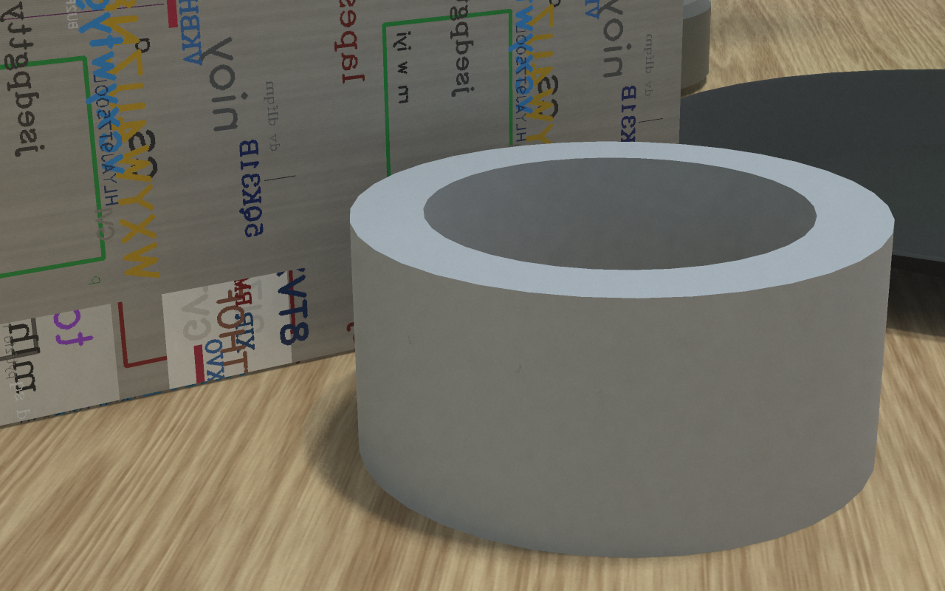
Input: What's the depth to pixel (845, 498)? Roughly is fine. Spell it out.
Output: Twenty-nine centimetres
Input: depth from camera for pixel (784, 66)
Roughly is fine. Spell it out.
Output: Sixty-seven centimetres
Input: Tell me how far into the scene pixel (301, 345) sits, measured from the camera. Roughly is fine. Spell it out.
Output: Thirty-six centimetres
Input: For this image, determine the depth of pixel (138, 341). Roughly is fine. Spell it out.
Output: Thirty-four centimetres
